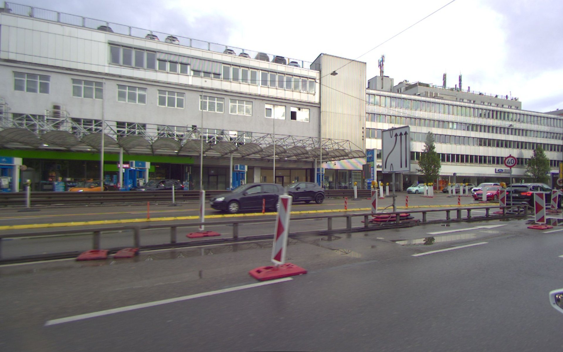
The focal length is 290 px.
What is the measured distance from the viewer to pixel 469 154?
2413 inches

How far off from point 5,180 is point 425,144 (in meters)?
55.3

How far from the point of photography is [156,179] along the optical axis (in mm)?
26757

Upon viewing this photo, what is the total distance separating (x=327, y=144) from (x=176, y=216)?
91.8 feet

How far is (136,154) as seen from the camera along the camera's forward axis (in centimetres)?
3153

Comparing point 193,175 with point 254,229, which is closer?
point 254,229

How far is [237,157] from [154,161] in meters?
9.49

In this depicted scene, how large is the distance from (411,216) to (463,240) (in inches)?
152

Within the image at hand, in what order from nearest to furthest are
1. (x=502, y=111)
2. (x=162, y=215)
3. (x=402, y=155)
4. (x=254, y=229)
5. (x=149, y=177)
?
(x=254, y=229) → (x=402, y=155) → (x=162, y=215) → (x=149, y=177) → (x=502, y=111)

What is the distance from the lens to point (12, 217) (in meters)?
11.4

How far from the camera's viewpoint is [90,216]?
1154cm

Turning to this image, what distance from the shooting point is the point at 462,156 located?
58.3m

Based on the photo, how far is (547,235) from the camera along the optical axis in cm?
1001

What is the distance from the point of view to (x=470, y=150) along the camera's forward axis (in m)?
58.8

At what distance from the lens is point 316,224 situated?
1012 centimetres

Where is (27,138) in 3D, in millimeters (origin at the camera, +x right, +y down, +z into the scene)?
(-21439, -3233, 24140)

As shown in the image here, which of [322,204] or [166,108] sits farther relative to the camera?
[166,108]

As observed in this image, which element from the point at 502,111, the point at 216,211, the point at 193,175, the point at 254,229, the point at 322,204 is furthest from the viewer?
the point at 502,111

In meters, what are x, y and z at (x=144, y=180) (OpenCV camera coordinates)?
(-13.15, 0.25, 27.19)

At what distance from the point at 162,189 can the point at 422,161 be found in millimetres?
43805

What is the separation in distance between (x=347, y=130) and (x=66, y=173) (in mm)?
34720

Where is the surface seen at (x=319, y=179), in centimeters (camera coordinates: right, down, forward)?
(353, 16, 2849)

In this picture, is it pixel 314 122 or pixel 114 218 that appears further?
pixel 314 122
